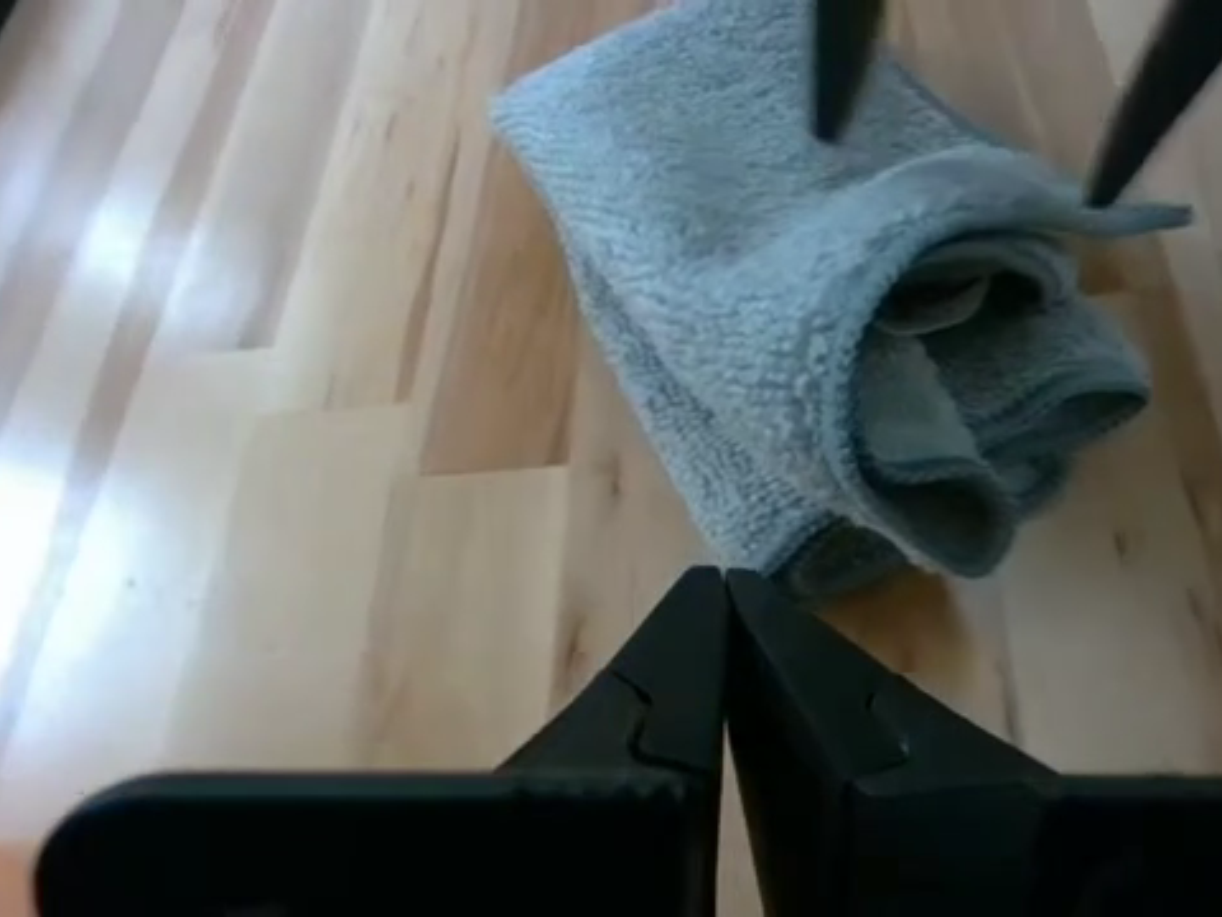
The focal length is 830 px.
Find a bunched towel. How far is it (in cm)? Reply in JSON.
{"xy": [986, 205], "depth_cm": 13.1}
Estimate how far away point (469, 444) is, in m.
0.196
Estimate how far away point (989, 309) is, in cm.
14.8
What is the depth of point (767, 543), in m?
0.150
